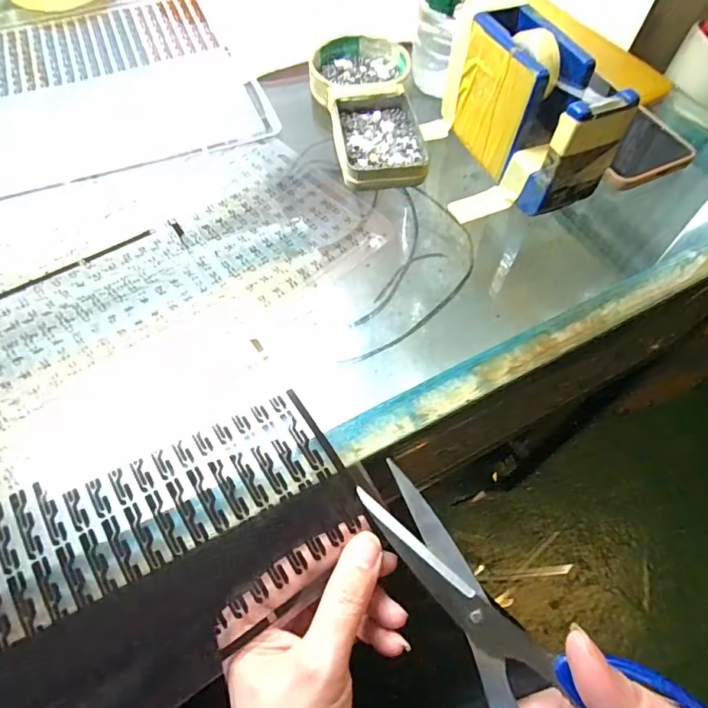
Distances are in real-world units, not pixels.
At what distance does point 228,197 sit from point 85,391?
0.16m

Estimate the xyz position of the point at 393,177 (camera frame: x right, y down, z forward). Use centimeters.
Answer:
(2.7, -12.2, 33.0)

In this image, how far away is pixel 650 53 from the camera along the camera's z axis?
1.395ft

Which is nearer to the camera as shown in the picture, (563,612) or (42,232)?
(42,232)

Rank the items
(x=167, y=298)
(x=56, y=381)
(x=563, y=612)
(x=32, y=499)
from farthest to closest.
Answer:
1. (x=563, y=612)
2. (x=167, y=298)
3. (x=56, y=381)
4. (x=32, y=499)

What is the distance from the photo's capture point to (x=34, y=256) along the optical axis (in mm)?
297

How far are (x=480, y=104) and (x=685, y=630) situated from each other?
3.163 feet

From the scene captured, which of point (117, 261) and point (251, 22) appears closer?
point (117, 261)

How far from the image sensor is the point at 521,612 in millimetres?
835

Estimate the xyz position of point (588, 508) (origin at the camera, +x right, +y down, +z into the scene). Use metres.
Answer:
(0.452, 0.299, 0.922)

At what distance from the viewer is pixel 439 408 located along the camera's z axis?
25.7 cm

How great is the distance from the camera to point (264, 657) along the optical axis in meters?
0.20

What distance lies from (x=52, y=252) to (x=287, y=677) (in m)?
0.28

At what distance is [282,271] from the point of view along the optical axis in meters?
0.30

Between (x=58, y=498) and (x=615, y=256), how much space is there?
1.733ft

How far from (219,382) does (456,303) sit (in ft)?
0.96

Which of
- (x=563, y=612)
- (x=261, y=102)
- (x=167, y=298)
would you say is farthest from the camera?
(x=563, y=612)

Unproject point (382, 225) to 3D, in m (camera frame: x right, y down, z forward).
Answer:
(0.019, -0.085, 0.318)

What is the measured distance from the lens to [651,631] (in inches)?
32.33

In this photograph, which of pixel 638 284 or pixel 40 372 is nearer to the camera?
pixel 40 372

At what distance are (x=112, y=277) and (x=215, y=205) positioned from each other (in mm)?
83

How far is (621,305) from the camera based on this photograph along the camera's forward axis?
29.4 cm

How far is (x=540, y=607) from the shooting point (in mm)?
840
